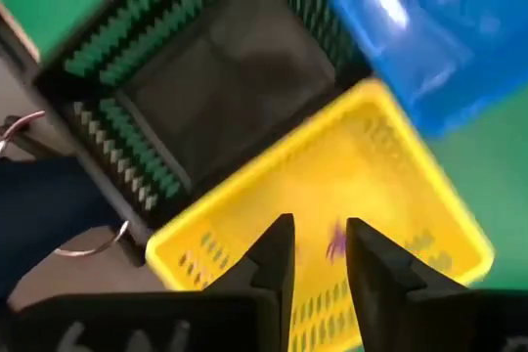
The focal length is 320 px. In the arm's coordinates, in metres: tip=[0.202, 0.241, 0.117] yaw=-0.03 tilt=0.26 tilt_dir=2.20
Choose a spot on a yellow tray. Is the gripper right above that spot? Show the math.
Yellow tray: pixel (367, 167)
Going straight down, the gripper lands at: (329, 181)
Gap right in the picture ≈ 0.024 m
Gap up in the picture ≈ 0.010 m
Picture right, in the arm's axes = (cos(yaw), sin(yaw)) = (cos(-0.03), sin(-0.03)) = (1.000, -0.030)
Picture up, in the arm's axes = (-sin(yaw), cos(yaw)) = (0.030, 1.000)
Move = gap right * picture right + gap up * picture up = 0.024 * (1.000, -0.030) + 0.010 * (0.030, 1.000) = (0.024, 0.009) m
Goal = tip + move = (0.202, 0.241) + (0.024, 0.009) = (0.226, 0.250) m
Length of the move = sqrt(0.024^2 + 0.009^2) = 0.026 m
Lined up (within 0.02 m)? 0.026 >= 0.02, so no
